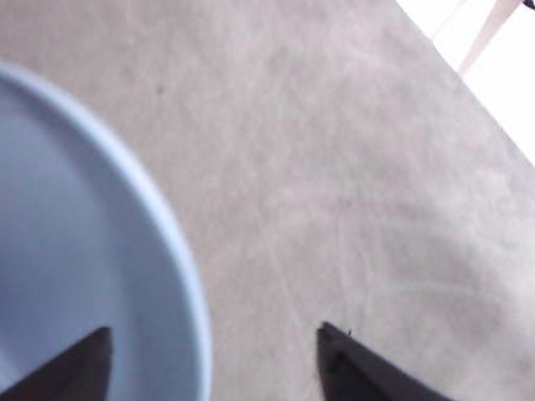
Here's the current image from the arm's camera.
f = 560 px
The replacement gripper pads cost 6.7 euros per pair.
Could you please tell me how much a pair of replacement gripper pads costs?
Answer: A pair of replacement gripper pads costs 6.7 euros.
Find the distance between the plate near (21, 243) and the camera.
Answer: 253 mm
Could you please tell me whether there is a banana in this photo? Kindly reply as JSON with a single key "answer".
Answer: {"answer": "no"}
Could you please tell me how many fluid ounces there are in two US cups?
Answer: There are 16 US fluid ounces in two US cups.
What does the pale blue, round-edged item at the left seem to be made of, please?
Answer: Smooth plastic or ceramic
is the plate near (21, 243) on the gripper's right side
Answer: no
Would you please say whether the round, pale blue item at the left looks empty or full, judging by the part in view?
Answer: It looks empty
